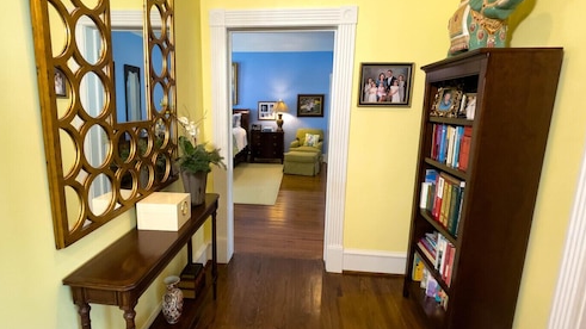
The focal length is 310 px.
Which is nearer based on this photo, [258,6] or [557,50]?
[557,50]

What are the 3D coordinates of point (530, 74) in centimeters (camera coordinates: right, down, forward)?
(105, -40, 152)

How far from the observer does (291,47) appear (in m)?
6.86

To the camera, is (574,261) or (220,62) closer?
(574,261)

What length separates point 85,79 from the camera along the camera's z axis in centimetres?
116

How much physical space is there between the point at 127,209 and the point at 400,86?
2.11m

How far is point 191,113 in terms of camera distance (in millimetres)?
2363

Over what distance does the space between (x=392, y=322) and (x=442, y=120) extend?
53.8 inches

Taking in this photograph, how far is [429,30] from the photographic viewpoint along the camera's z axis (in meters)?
2.44

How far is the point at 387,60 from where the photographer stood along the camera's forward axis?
2.49 meters

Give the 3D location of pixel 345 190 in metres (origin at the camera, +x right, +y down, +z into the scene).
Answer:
(0.43, 0.22, 2.67)

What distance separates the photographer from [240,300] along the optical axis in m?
2.26

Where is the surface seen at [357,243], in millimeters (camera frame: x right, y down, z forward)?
(543, 691, 2764)

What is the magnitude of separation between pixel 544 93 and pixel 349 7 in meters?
1.42

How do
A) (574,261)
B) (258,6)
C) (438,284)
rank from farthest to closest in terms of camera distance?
(258,6), (438,284), (574,261)

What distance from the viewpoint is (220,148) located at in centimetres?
259

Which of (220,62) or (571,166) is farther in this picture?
(220,62)

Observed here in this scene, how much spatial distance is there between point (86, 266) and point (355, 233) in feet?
6.85

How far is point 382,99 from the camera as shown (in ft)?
8.30

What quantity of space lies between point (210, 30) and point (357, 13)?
3.74 feet

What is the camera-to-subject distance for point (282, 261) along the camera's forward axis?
9.41ft

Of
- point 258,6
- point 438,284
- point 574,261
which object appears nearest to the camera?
point 574,261

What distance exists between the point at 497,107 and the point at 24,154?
1.90 meters
